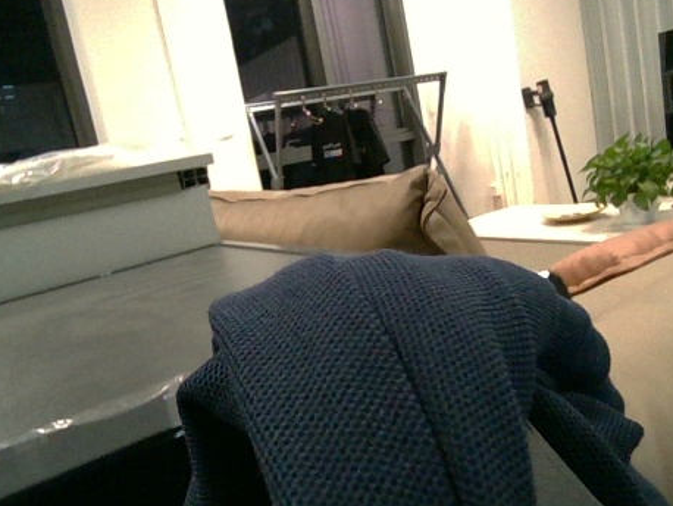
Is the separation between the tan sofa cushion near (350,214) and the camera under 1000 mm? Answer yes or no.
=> Yes.
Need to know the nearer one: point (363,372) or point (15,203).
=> point (363,372)
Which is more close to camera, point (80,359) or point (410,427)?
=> point (410,427)
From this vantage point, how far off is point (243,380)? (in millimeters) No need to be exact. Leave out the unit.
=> 68
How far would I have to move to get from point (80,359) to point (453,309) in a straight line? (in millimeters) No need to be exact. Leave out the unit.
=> 313
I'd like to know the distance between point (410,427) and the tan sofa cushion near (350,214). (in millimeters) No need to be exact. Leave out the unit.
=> 744
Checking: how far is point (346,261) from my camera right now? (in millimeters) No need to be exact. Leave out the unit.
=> 81
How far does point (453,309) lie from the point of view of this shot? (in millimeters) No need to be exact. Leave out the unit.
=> 72
